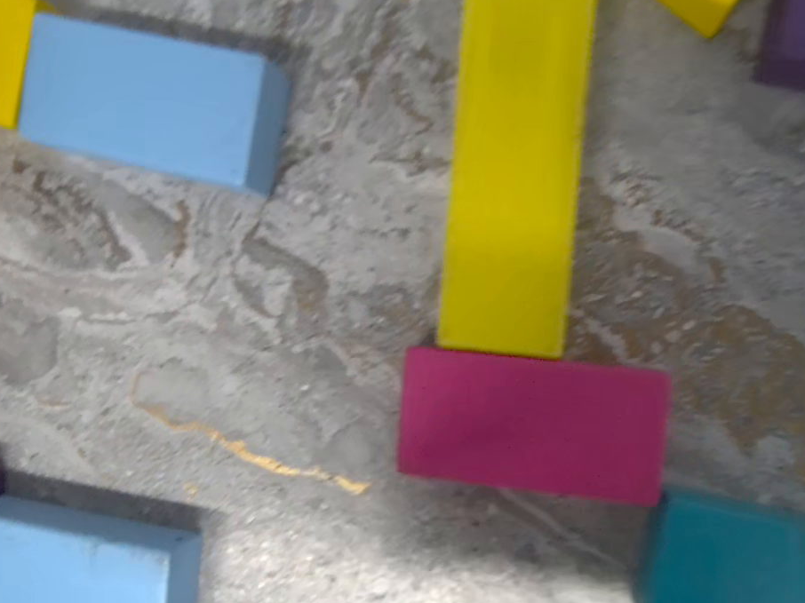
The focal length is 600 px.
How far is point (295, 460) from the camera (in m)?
0.160
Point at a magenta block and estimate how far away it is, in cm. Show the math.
Position in the image: (533, 422)
Edges: (401, 408), (666, 440)
Size in pixels = √((666 − 401)² + (440 − 408)²) = 267 px
Actual size ≈ 6.0 cm
Distance from the camera = focal length × actual size / size in pixels = 600 × 6.0 / 267 = 13.5 cm
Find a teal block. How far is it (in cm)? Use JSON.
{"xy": [791, 589], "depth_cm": 13.1}
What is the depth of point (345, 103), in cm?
15.2
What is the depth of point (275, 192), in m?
0.156
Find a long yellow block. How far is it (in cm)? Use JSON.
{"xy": [515, 133], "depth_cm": 13.3}
